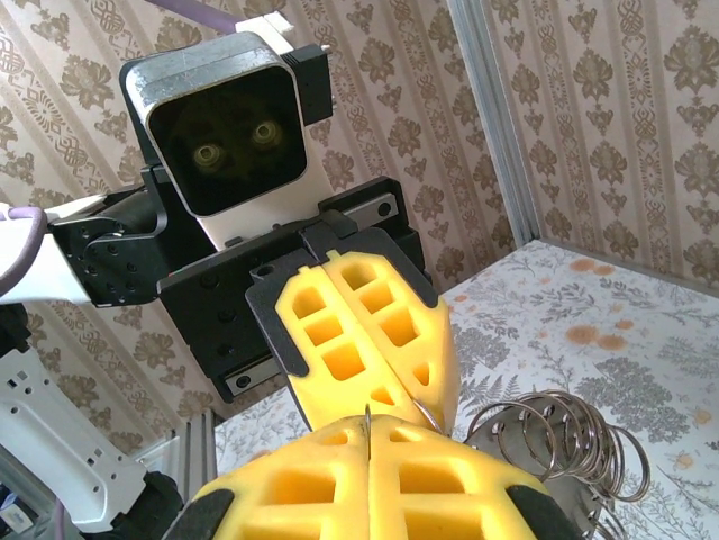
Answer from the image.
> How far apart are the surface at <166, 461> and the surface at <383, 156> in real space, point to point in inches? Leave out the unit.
25.4
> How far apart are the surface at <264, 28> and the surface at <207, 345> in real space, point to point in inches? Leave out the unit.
4.3
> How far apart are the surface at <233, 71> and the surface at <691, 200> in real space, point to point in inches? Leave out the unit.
26.2
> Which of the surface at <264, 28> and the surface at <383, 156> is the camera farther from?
surface at <383, 156>
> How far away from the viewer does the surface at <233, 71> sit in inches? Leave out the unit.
4.5
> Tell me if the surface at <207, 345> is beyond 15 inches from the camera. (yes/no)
No
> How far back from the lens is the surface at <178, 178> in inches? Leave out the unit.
4.9
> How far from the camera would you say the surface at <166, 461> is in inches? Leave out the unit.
28.8
